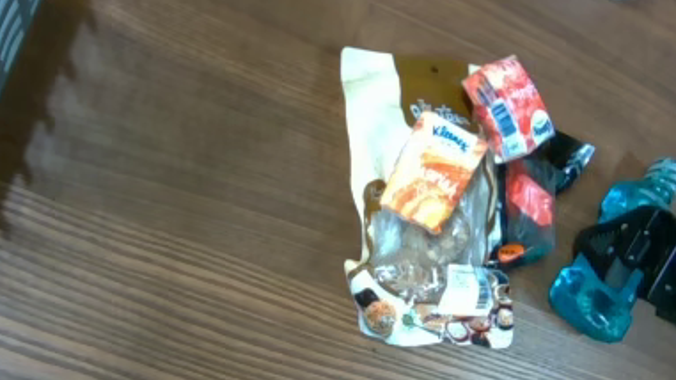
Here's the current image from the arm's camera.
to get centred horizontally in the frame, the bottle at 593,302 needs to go left.
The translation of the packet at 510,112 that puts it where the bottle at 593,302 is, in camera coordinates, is 8.1 cm right, 14.5 cm down and 4.1 cm forward.
